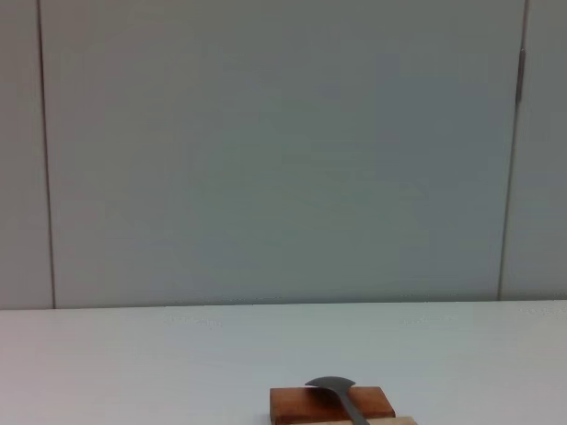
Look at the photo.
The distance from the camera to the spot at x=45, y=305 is 473 mm.
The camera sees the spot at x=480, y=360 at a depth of 389 mm.
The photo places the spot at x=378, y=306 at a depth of 498 mm.
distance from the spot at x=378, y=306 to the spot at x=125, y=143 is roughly 258 mm
